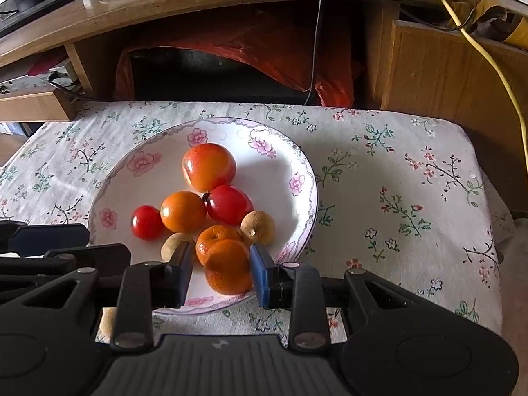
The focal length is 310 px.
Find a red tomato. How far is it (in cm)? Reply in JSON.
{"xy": [147, 226], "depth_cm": 22.7}
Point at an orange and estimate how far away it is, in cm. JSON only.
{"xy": [181, 209], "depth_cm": 21.8}
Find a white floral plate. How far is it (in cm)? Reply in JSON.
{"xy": [275, 174], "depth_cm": 24.3}
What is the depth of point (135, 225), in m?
0.228
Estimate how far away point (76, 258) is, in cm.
13.4
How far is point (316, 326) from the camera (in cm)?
6.2
